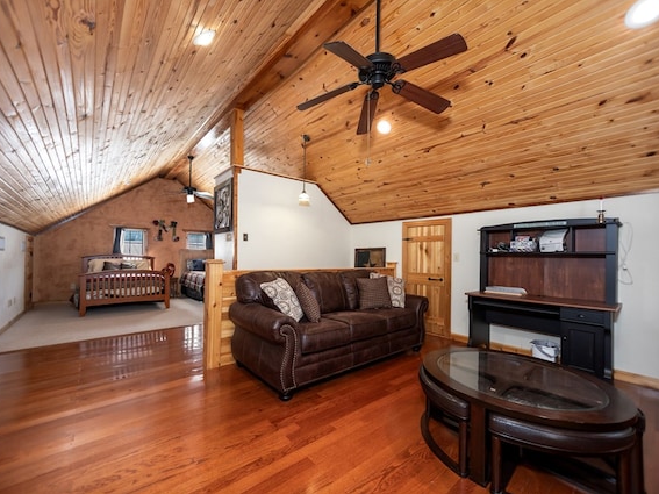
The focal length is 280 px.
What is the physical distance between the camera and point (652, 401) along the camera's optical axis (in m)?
2.63

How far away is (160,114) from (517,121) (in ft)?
11.6

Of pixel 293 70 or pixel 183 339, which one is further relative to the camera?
pixel 183 339

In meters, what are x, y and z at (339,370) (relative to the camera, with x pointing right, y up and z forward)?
(0.09, -1.20, 2.75)

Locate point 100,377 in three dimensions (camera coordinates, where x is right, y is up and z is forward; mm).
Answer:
(-2264, -1283, 2678)

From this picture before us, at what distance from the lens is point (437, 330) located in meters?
4.58

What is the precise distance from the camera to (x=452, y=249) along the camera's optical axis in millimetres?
4429

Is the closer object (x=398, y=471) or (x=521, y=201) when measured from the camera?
(x=398, y=471)

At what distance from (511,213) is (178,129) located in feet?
15.1

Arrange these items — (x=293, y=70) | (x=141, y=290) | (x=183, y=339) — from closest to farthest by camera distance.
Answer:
(x=293, y=70) → (x=183, y=339) → (x=141, y=290)

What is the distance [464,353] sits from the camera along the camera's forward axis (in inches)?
96.0

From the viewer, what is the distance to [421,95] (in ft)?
7.31

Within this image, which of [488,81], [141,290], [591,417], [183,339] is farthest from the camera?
[141,290]

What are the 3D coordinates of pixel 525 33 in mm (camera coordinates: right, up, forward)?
(1462, 1602, 2187)

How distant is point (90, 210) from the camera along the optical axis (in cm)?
707

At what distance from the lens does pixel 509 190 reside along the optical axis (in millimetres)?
3643

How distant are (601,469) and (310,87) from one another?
13.3 feet

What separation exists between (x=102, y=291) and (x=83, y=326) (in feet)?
3.69

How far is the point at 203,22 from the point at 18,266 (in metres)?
6.08

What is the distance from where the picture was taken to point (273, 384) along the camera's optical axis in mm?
2415

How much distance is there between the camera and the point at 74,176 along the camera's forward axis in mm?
3447

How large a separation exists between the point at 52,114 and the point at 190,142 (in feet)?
10.8
